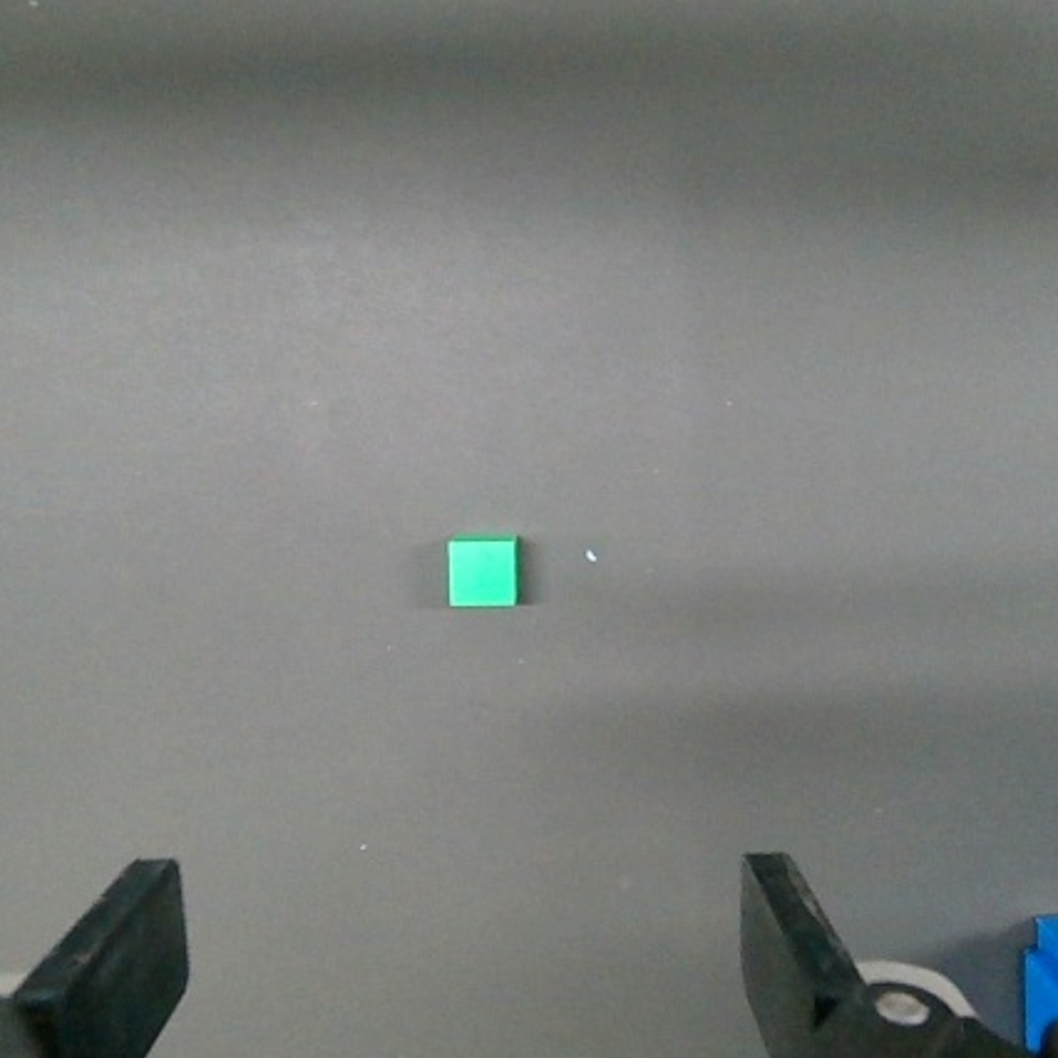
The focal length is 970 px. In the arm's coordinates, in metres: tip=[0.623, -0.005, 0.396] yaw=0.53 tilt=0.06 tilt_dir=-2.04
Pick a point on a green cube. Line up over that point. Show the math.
Green cube: at (483, 565)
Going straight down, the gripper lands at: (542, 583)
Error right in the picture ≈ -0.031 m
Error up in the picture ≈ 0.016 m
Picture right, in the arm's axes = (cos(yaw), sin(yaw)) = (cos(0.53), sin(0.53)) = (0.863, 0.506)
Picture up, in the arm's axes = (-sin(yaw), cos(yaw)) = (-0.506, 0.863)
Move = error right · picture right + error up · picture up = -0.031 · (0.863, 0.506) + 0.016 · (-0.506, 0.863) = (-0.035, -0.002) m
New position = tip + move = (0.623, -0.005) + (-0.035, -0.002) = (0.588, -0.007) m
Length of the move = √((-0.035)² + (-0.002)²) = 0.035 m
Lined up already (within 0.02 m)? 0.035 ≥ 0.02, so no
